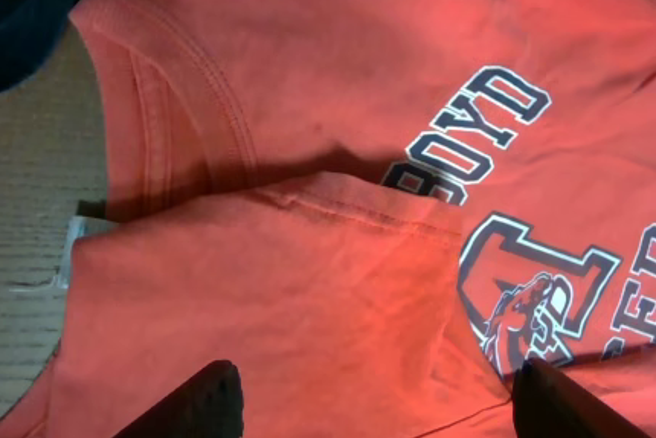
**Which way should you move, and how far in each direction, so you point directly at the orange-red garment at 591,84 in centimetres? Round it. Tell me briefly.**
Roughly 12 centimetres right and 2 centimetres up.

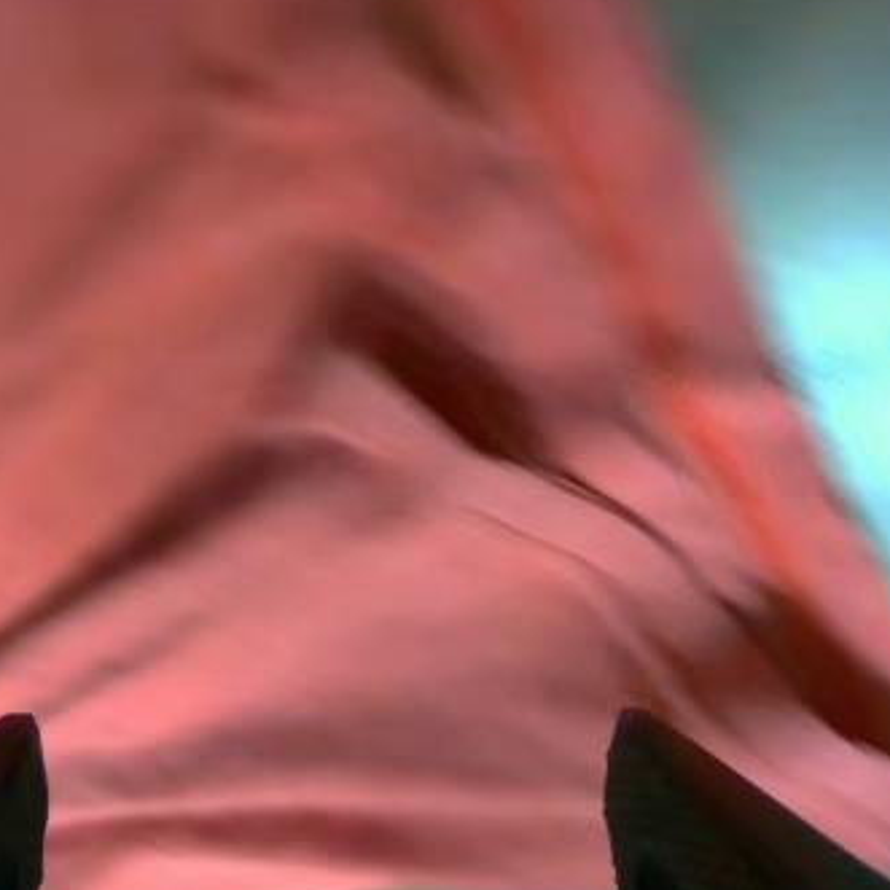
**Which way should you move, and how far in each direction, so you point directly at the orange-red garment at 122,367 in centimetres? Round it. Tell me briefly.**
Roughly 4 centimetres left and 2 centimetres up.

